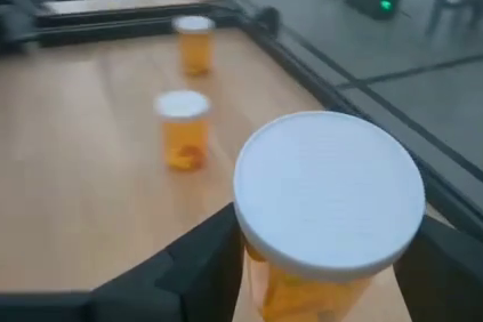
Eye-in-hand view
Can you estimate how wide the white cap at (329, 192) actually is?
approx. 43 millimeters
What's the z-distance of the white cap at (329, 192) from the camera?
approx. 83 millimeters
